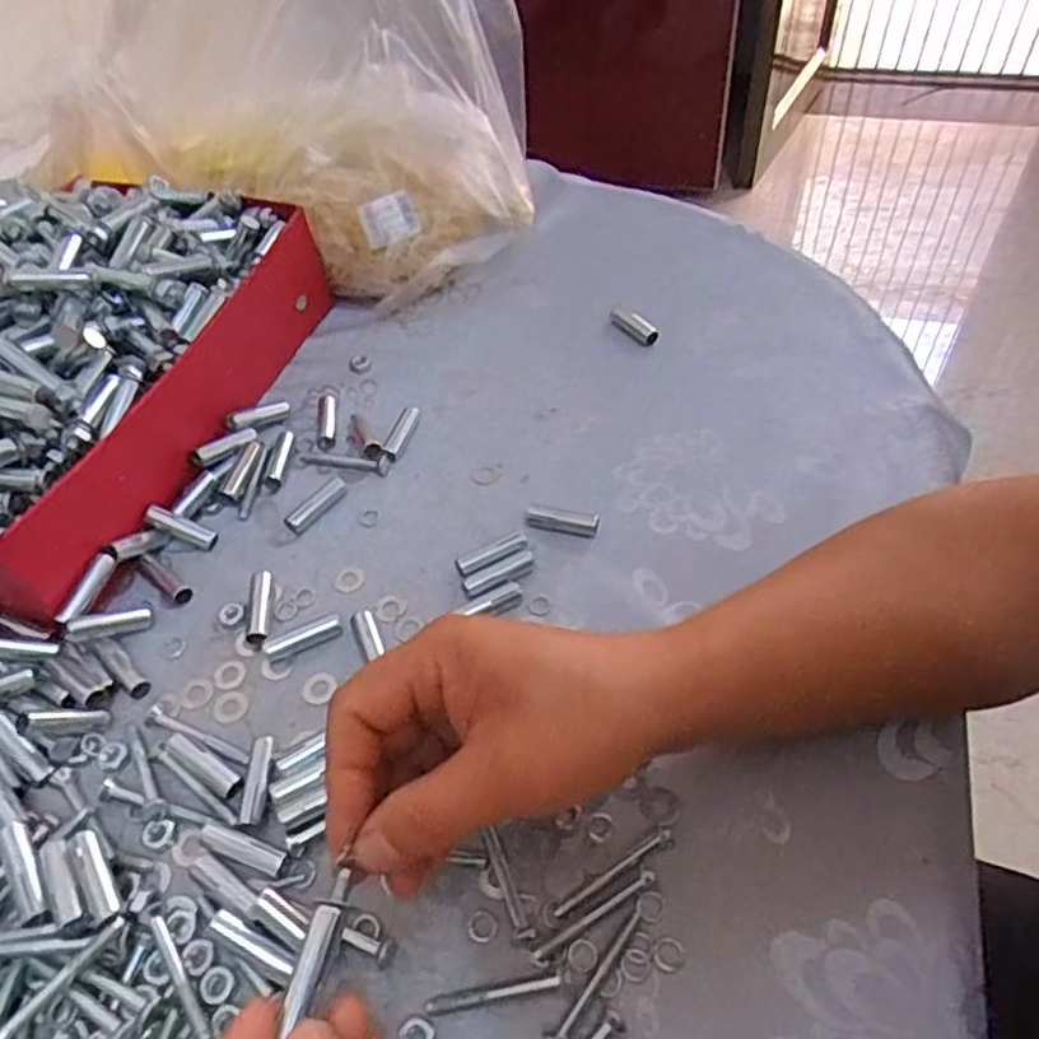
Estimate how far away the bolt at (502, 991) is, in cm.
29.9
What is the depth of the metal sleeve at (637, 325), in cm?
55.3
